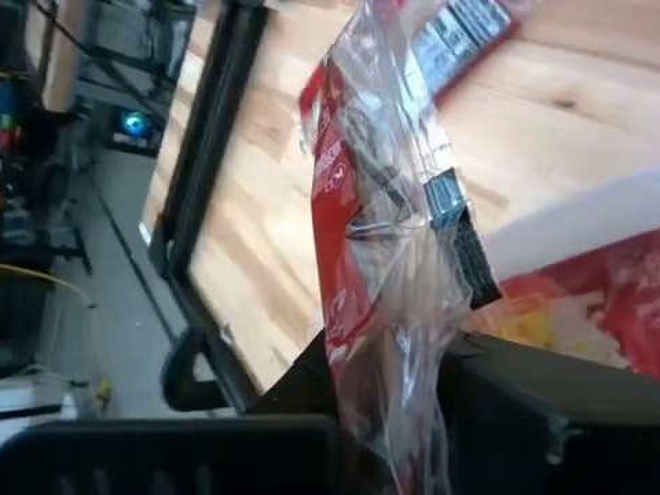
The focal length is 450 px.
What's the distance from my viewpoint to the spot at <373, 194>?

79 millimetres.

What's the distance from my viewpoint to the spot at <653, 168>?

197 millimetres.

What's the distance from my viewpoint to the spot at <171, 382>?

441 millimetres.

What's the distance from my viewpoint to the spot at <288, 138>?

403 millimetres.

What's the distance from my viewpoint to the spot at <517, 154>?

251 millimetres.

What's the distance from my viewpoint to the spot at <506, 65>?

260 millimetres.

